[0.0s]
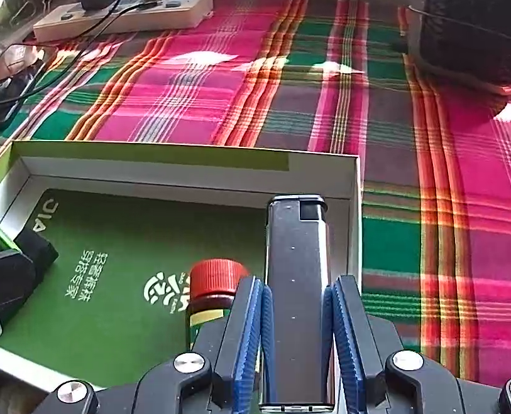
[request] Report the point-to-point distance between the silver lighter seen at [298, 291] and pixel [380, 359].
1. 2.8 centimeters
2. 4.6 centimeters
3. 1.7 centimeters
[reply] 2
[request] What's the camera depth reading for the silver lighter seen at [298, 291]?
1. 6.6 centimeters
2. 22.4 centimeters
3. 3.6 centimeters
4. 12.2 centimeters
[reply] 4
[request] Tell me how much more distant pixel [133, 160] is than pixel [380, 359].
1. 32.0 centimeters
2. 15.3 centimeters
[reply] 2
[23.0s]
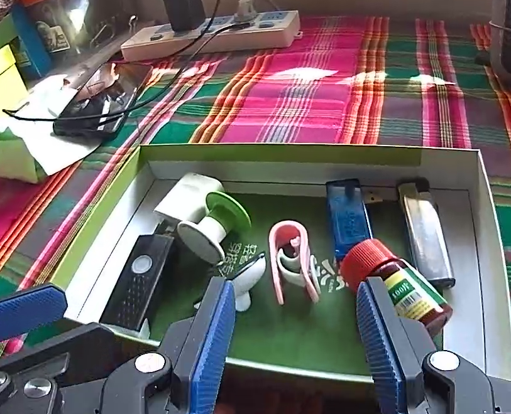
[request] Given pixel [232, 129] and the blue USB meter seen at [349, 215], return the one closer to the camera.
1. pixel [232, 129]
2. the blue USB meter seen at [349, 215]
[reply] 2
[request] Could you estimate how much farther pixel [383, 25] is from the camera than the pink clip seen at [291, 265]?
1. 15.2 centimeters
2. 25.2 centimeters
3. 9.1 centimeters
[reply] 2
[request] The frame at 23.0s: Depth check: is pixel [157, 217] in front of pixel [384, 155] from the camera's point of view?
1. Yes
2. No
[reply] 2
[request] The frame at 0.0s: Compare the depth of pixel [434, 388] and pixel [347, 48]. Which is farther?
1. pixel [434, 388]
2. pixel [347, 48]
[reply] 2
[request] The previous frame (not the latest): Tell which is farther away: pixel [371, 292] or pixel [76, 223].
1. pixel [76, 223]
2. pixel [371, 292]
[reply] 1
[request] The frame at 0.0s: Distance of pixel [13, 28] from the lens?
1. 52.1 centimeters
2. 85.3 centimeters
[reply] 1
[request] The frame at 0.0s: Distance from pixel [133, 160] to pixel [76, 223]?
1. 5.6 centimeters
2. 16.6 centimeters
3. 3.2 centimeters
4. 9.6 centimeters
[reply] 1
